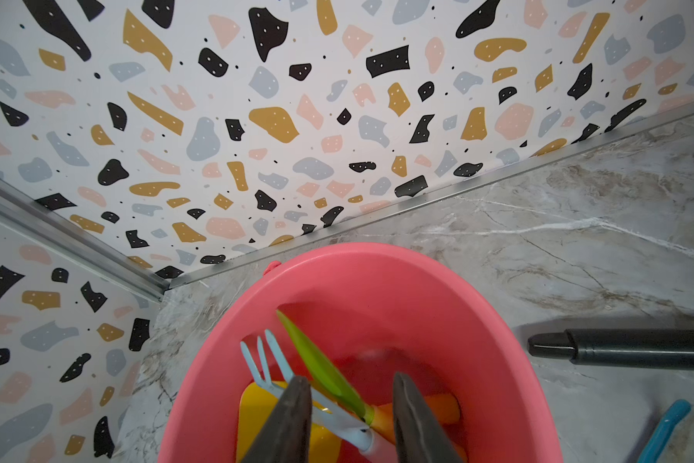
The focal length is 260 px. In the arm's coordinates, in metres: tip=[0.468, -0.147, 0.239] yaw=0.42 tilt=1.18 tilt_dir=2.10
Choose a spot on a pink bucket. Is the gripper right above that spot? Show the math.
Pink bucket: pixel (371, 298)
Going straight down, the gripper lands at: (411, 441)
Offset right in the picture ≈ -0.011 m
Offset up in the picture ≈ 0.087 m
Picture right, in the arm's axes = (cos(yaw), sin(yaw)) = (cos(0.42), sin(0.42)) = (0.913, 0.408)
Picture up, in the arm's axes = (-sin(yaw), cos(yaw)) = (-0.408, 0.913)
Move = offset right * picture right + offset up * picture up = -0.011 * (0.913, 0.408) + 0.087 * (-0.408, 0.913) = (-0.046, 0.075) m
Target = tip + move = (0.468, -0.147) + (-0.046, 0.075) = (0.422, -0.072) m
Length of the move = sqrt((-0.046)^2 + 0.075^2) = 0.088 m
Lined up (within 0.02 m)? 0.088 >= 0.02, so no
